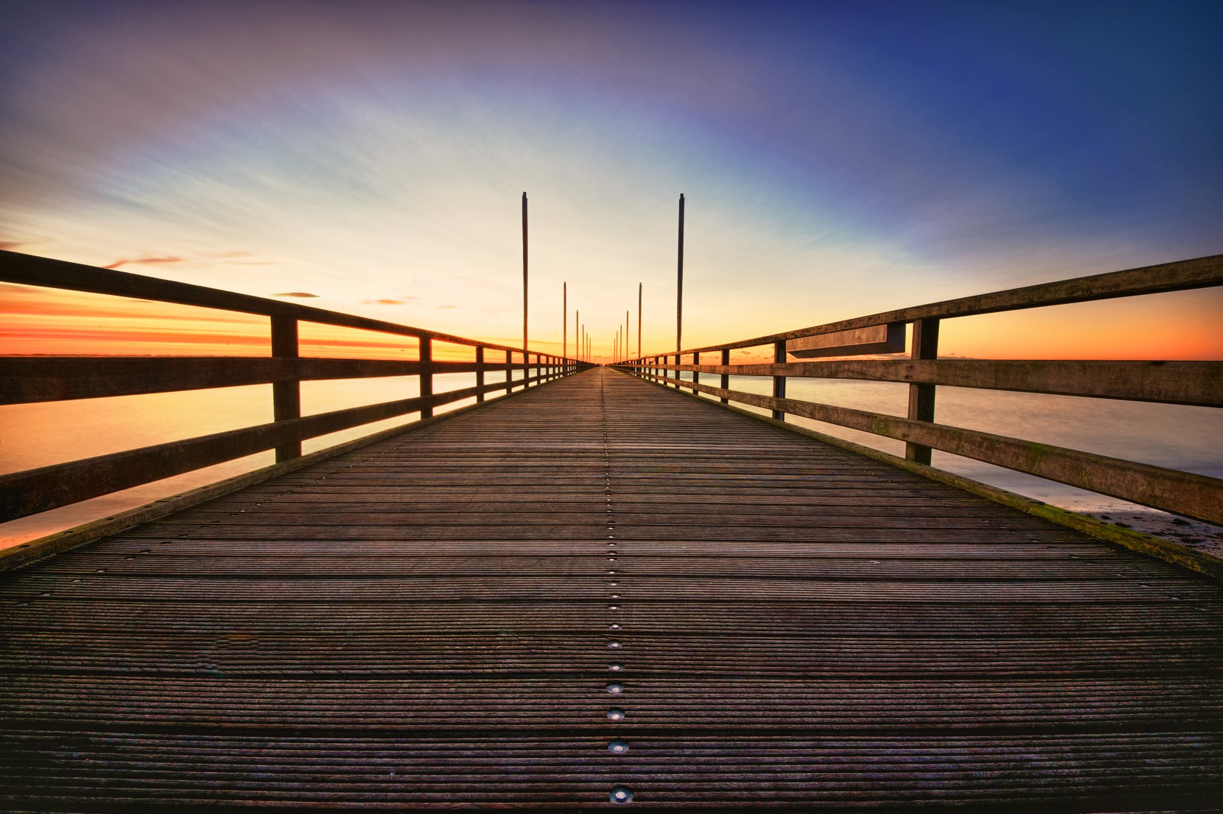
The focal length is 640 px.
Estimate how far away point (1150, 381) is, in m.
3.078
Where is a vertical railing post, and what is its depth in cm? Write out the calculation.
Location: (286, 389)
Opposite edges: (284, 317), (288, 459)
Size in pixels = sqrt((288 - 284)**2 + (459 - 317)**2) = 142 px
True size ~ 104.7 cm
Distance from the camera = focal length * true size / size in pixels = 640 * 104.7 / 142 = 471.9 cm
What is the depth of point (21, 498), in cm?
288.8
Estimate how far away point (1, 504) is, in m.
2.813
